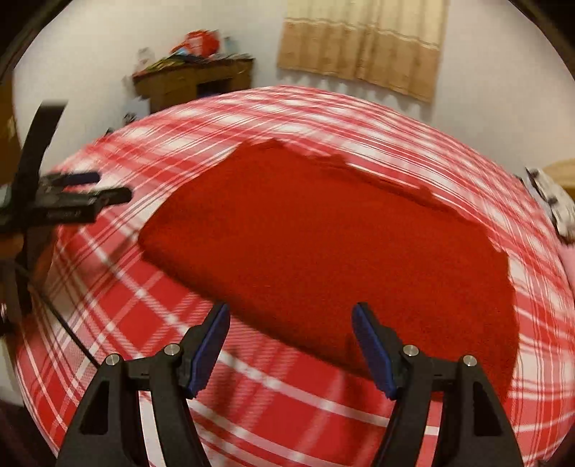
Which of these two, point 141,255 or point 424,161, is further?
point 424,161

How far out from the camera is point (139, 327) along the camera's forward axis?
130mm

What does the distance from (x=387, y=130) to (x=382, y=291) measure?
1.943 ft

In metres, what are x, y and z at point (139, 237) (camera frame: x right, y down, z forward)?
(-0.140, -0.009, 0.171)

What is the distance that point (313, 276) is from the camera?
0.17 meters

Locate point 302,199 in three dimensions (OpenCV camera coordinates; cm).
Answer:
(1.3, -5.0, 22.7)

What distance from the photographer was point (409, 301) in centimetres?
15.5

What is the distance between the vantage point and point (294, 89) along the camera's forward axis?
933 millimetres

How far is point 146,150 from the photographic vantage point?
33.7 cm

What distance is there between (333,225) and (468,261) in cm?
17.1

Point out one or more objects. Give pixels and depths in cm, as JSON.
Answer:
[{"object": "red sweater", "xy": [323, 244], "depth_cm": 18.7}]

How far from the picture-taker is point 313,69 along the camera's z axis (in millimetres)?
1581

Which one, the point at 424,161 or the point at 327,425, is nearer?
the point at 327,425

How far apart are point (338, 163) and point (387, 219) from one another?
12.6 centimetres

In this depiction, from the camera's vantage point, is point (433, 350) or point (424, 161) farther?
point (424, 161)

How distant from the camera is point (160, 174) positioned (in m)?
0.28

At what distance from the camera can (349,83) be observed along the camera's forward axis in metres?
1.59

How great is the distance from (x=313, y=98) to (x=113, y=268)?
931 millimetres
